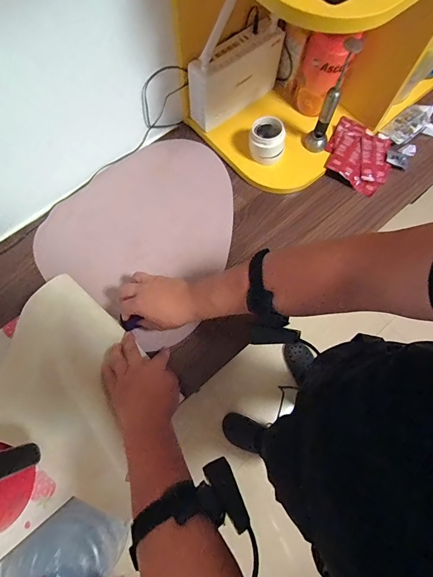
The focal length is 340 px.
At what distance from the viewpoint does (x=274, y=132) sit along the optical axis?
0.654 meters

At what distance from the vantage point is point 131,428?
1.422 ft

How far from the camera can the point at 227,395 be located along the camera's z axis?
1.365 metres

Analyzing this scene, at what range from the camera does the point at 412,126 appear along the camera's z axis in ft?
2.378

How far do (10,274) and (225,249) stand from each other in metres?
0.404

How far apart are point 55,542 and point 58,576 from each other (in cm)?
7.9

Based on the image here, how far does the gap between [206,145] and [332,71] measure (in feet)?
0.879

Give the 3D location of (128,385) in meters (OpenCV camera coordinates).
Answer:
(-0.128, 0.141, 0.487)

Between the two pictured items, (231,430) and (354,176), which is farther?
(231,430)

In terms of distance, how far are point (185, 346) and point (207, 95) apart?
0.455 meters

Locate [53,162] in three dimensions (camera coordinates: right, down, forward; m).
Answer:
(-0.332, -0.257, 0.683)

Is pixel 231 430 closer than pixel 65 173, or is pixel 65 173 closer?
pixel 65 173

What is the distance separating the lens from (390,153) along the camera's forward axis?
2.301 feet

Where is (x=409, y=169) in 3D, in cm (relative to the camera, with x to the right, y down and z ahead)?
(40.5, -25.0, 70.5)

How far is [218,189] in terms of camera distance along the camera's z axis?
0.682 metres

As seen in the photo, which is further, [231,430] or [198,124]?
[231,430]

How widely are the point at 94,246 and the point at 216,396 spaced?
916mm

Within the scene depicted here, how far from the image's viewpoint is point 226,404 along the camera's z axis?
1359 mm

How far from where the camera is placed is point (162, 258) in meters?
0.645

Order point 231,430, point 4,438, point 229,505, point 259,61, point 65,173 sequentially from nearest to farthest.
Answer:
1. point 229,505
2. point 4,438
3. point 259,61
4. point 65,173
5. point 231,430

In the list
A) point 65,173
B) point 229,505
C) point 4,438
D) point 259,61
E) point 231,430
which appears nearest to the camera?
point 229,505

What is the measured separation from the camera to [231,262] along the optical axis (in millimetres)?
648

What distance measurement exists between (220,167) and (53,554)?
42.39 inches
